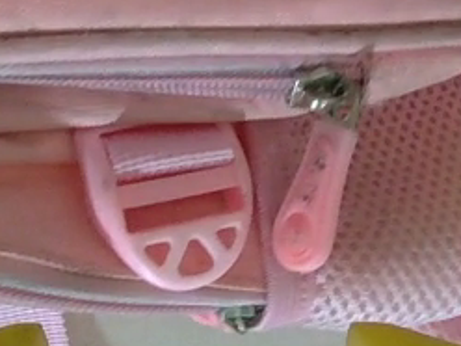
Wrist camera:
[request] check: width of the pink plastic strap buckle at (x=170, y=188) < 41 millimetres? Write 1 for yes and 0 for no.
[reply] 1
[request] What's the length of the vector from the pink plastic strap buckle at (x=170, y=188) to the pink backpack at (x=235, y=108)? Tell me briefly.
[reply] 21 millimetres or so.
[request] If I'm looking through this camera, how far away is the pink backpack? Tell me briefly.
[reply] Around 143 millimetres.
[request] Could you estimate how far the pink plastic strap buckle at (x=170, y=188) is from the camera? Tell me briefly.
[reply] Roughly 136 millimetres.
